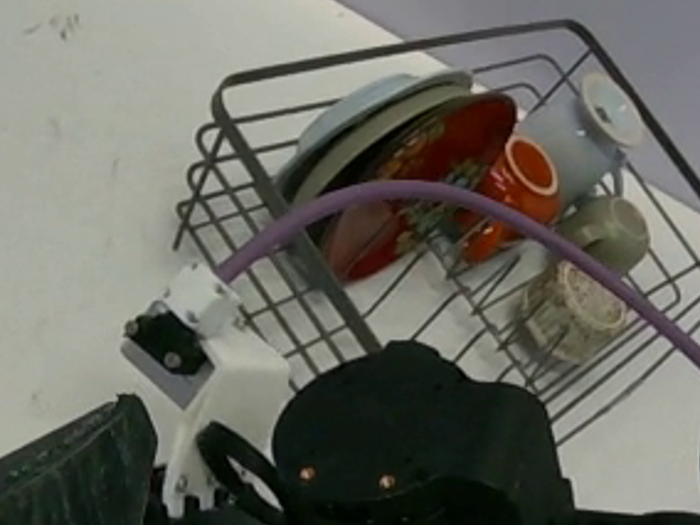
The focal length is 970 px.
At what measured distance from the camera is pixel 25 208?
21.11 inches

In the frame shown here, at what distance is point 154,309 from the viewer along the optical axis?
34.7 cm

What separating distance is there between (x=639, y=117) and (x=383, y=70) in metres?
0.211

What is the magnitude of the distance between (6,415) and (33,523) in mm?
379

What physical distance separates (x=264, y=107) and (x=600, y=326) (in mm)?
278

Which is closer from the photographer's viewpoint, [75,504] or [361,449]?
[75,504]

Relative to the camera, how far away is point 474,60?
839 mm

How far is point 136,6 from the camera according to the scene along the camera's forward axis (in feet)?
2.198

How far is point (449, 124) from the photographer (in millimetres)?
574

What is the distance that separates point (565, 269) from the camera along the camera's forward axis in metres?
0.667

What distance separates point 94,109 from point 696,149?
0.573 metres

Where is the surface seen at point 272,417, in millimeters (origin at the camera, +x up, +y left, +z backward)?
(-57, 28, -358)

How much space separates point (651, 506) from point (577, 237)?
207 millimetres

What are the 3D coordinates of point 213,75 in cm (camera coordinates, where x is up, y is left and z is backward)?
(12.6, 9.1, -67.5)

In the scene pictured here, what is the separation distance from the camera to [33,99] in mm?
580

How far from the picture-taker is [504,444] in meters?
0.235

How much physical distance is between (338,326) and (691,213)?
1.675ft

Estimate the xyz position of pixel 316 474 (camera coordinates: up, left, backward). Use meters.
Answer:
(-0.053, 0.008, -0.243)

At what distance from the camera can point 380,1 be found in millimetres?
804
